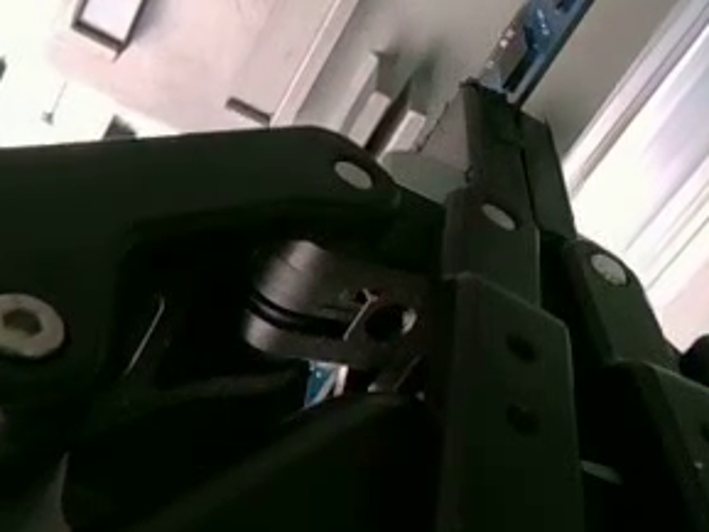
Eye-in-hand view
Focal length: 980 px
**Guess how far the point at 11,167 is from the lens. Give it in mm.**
91

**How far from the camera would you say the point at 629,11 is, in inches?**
9.6

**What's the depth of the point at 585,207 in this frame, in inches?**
11.2

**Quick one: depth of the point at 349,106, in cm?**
26.3

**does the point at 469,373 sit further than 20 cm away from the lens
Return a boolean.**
False

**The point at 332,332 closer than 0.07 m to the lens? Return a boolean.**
False

